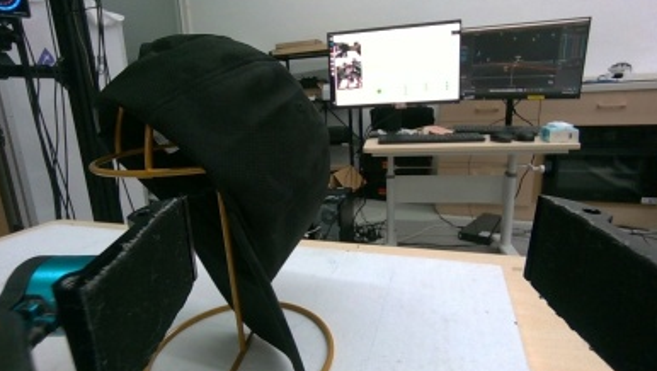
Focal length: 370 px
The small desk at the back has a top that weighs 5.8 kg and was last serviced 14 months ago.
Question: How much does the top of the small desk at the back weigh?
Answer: 5.8 kg.

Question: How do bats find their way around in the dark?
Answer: Many bats make high-pitched calls and listen for the echoes that bounce back.

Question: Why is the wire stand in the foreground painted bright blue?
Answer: It isn't blue; it's a golden-brown colour.

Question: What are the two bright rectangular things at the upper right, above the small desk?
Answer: Computer monitors.

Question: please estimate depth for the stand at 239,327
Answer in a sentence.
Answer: The stand at 239,327 sits 0.32 m from the camera.

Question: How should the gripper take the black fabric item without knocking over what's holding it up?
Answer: Pinch the fabric gently and lift it straight up off its support before moving it sideways.

